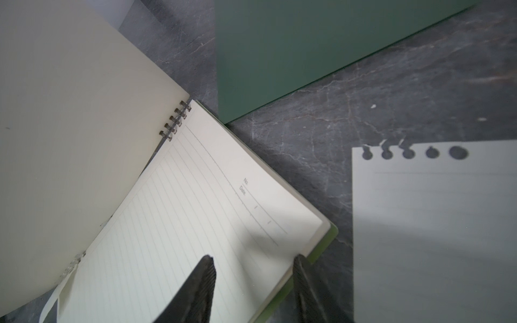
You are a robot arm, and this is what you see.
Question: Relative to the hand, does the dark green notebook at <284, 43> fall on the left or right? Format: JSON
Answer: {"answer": "right"}

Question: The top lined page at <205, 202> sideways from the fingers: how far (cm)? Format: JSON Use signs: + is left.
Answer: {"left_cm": 3.9}

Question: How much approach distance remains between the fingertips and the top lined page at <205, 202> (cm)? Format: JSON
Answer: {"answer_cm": 5.3}

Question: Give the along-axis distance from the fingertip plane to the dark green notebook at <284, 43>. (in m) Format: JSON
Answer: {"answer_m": 0.136}

